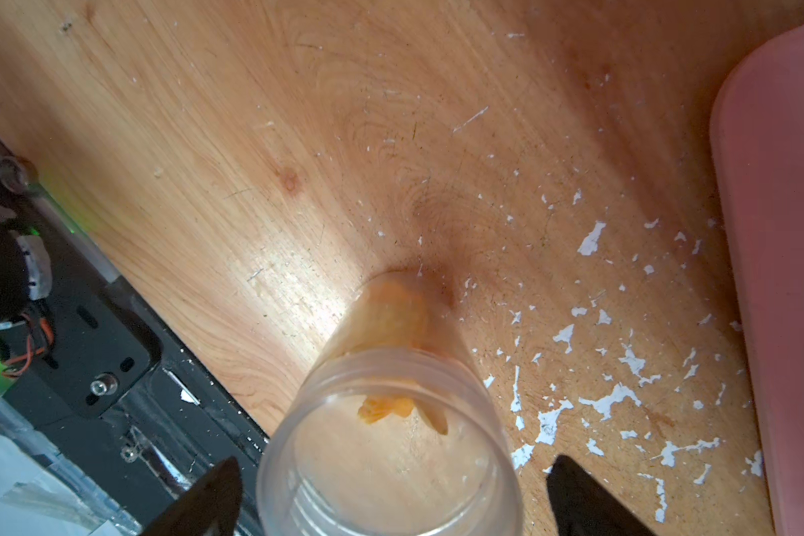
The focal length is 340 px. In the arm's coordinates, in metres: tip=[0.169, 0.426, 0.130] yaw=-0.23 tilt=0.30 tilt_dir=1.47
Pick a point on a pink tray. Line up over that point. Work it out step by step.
Pink tray: at (771, 138)
Spot straight below the gripper: (405, 340)
Gap right in the image ≈ 0.189 m
Gap up in the image ≈ 0.108 m
Image right, in the arm's axes = (cos(yaw), sin(yaw)) = (cos(-0.23), sin(-0.23)) = (0.974, -0.228)
Image up, in the arm's axes = (-sin(yaw), cos(yaw)) = (0.228, 0.974)
Move = gap right × image right + gap up × image up = 0.189 × (0.974, -0.228) + 0.108 × (0.228, 0.974) = (0.209, 0.062) m
Target = tip + move = (0.169, 0.426) + (0.209, 0.062) = (0.378, 0.488) m
Length of the move = √(0.209² + 0.062²) = 0.218 m
Lined up before the move (within 0.02 m)? 0.218 ≥ 0.02, so no
